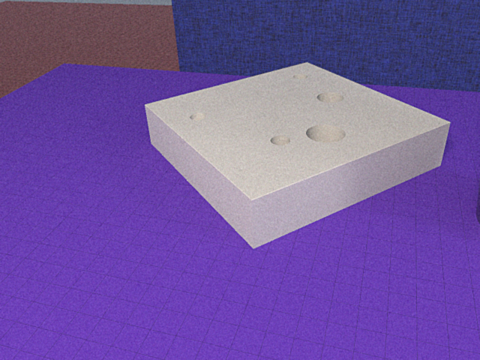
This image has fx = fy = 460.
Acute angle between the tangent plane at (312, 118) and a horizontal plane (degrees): 0 deg
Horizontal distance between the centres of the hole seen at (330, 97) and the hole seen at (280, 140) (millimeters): 82 mm
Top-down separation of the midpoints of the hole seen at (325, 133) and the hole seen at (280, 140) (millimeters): 32 mm
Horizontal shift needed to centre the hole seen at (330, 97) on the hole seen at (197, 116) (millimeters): 106 mm
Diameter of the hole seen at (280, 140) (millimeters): 13 mm
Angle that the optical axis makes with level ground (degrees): 33 deg
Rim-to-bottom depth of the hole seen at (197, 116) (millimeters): 4 mm
